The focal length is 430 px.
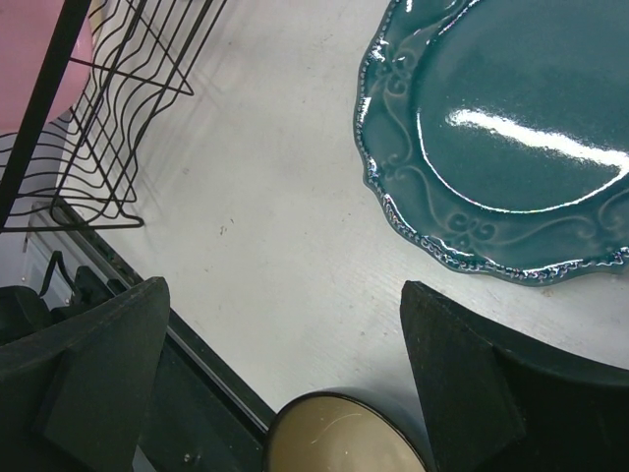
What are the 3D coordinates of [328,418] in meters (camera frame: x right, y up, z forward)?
(0.009, -0.119, 0.279)

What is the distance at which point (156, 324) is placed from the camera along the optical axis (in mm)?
132

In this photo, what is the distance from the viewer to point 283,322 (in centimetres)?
35.4

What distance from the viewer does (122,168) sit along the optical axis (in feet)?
1.640

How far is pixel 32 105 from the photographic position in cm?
29.0

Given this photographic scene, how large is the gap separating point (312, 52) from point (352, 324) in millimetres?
214

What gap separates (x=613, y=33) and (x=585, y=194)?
3.16 inches

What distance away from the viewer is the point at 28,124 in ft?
0.976

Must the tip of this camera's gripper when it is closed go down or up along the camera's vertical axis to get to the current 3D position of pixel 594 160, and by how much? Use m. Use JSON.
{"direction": "up", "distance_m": 0.057}

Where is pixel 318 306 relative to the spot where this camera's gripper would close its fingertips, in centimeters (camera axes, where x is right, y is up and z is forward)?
(1.4, -3.6, 18.3)

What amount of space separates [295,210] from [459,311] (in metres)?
0.245

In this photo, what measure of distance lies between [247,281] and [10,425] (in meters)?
0.316

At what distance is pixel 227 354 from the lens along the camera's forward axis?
0.393 m

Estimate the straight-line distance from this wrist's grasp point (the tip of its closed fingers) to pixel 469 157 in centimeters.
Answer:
16.4

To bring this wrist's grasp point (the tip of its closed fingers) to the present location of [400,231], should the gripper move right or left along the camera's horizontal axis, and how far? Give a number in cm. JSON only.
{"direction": "right", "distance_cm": 6.4}

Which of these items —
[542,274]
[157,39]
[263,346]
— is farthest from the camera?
[157,39]

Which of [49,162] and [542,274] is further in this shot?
[49,162]

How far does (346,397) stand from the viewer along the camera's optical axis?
240 mm

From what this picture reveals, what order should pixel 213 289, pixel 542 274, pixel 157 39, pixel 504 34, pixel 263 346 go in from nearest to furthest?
pixel 542 274 → pixel 504 34 → pixel 263 346 → pixel 213 289 → pixel 157 39

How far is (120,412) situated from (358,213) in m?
0.231

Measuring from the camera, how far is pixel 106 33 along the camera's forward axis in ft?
1.707

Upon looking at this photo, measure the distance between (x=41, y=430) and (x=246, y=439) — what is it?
1.107 feet

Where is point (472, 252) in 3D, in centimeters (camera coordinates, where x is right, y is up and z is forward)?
(8.8, -0.9, 24.3)

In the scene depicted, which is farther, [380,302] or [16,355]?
[380,302]

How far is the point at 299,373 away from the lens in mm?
343

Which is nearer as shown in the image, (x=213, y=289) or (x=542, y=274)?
(x=542, y=274)

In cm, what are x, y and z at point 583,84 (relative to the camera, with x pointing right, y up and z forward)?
(13.9, 7.9, 22.6)
